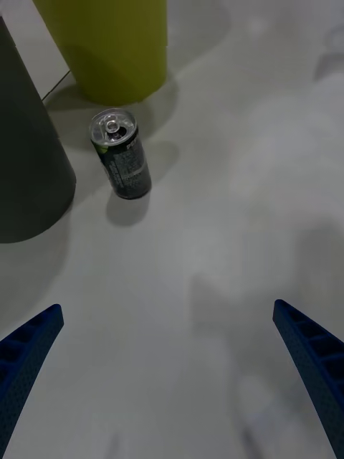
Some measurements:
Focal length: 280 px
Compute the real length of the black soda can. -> 11.0 centimeters
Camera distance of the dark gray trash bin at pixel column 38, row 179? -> 30.6 centimeters
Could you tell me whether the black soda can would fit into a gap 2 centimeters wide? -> No
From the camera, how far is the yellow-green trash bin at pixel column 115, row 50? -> 37.2 centimeters
